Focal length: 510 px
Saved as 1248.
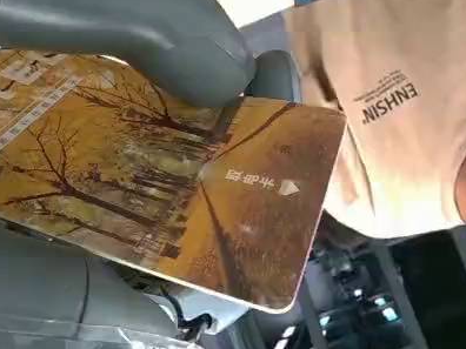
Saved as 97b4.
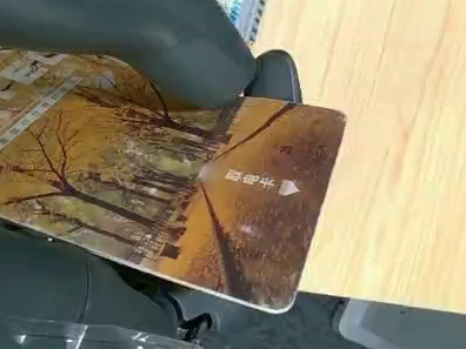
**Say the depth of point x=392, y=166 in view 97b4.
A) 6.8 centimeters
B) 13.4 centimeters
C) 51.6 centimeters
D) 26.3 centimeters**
D) 26.3 centimeters

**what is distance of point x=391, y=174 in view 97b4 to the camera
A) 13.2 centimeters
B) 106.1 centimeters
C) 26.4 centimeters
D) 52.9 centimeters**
C) 26.4 centimeters

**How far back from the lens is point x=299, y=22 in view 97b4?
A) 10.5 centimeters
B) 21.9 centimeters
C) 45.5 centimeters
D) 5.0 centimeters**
B) 21.9 centimeters

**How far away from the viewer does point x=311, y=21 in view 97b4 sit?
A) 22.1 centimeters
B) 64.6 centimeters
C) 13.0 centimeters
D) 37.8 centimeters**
A) 22.1 centimeters

